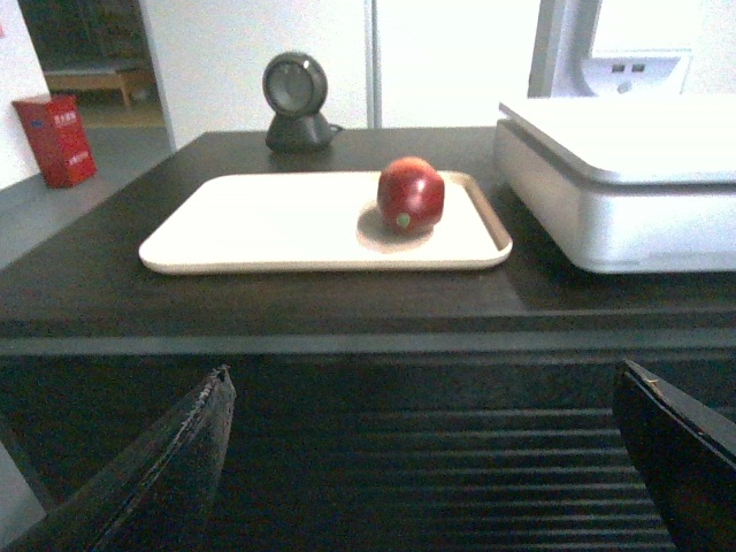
the point at column 67, row 478 z-depth = 0.39 m
the point at column 694, row 312 distance from lens = 0.30 m
range to the point at column 170, row 251 = 0.38 m
camera proximity the point at column 270, row 69 vs the point at column 436, row 443 = the point at column 436, row 443
camera depth of the point at column 644, row 211 = 0.30 m
